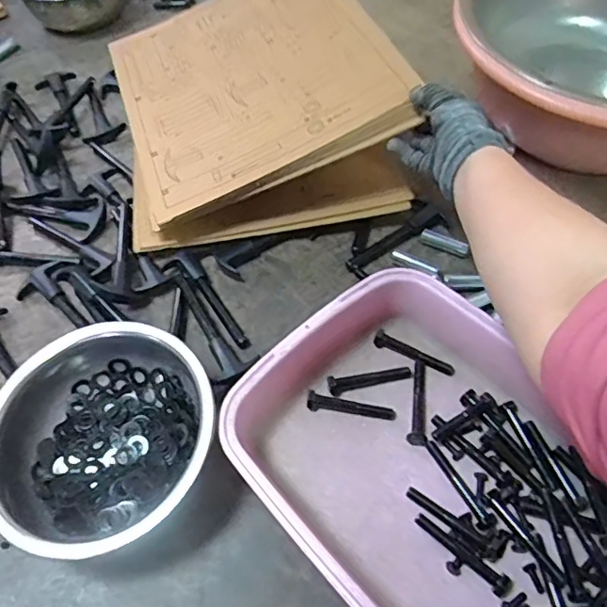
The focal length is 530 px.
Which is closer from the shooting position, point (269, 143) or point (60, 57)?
point (269, 143)

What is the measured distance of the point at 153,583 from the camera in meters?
0.406

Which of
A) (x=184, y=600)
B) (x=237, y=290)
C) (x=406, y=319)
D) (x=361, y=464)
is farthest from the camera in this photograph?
(x=237, y=290)

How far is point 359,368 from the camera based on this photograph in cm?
49.8

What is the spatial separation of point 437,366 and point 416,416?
0.055 m

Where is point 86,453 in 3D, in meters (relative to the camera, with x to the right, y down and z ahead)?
(-0.184, 0.126, 0.456)

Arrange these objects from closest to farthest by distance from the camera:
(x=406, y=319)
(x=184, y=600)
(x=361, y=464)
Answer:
(x=184, y=600) < (x=361, y=464) < (x=406, y=319)

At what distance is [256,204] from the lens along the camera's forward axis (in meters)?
0.588

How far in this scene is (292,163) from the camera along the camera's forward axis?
0.542m

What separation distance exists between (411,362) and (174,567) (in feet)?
0.853

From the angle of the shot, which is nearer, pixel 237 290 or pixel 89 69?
pixel 237 290

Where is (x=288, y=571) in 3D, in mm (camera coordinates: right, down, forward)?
(-11, 202, 406)

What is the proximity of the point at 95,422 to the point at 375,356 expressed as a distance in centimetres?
25.7

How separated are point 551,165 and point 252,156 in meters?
0.362

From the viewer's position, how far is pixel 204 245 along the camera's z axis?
57.0cm

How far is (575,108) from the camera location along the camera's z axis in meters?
0.520

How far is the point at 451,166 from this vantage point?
454mm

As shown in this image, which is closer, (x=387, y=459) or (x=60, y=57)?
(x=387, y=459)

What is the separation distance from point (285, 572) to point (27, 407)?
0.246 metres

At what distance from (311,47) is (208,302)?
0.325m

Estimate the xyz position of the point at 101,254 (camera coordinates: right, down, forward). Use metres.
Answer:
(-0.216, -0.053, 0.574)

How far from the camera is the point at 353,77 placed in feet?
1.865

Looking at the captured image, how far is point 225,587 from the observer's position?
0.403 metres
